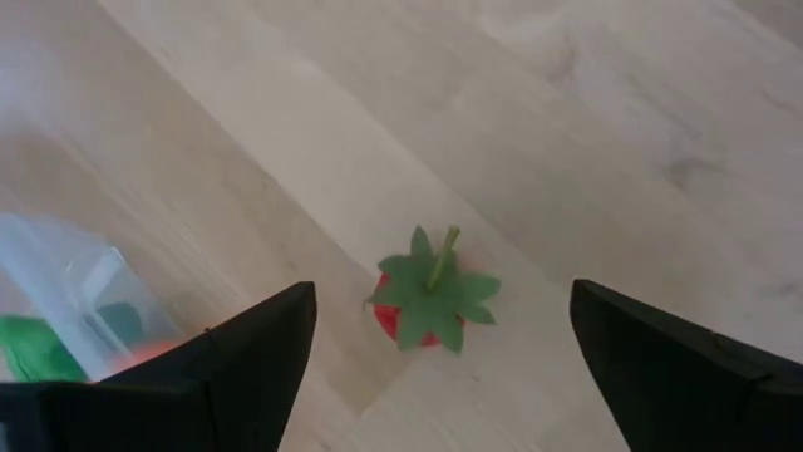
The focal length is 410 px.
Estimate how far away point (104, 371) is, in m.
0.14
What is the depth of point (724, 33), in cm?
12.1
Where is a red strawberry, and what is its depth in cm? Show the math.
Location: (427, 308)
Edge pixels: (400, 253), (463, 331)
Size in the image = √((463 - 400)² + (331 - 253)²) = 100 px
Physical size ≈ 3.5 cm
Depth = focal length · physical size / size in the image = 410 · 3.5 / 100 = 14.3 cm
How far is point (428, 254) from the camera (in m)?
0.15
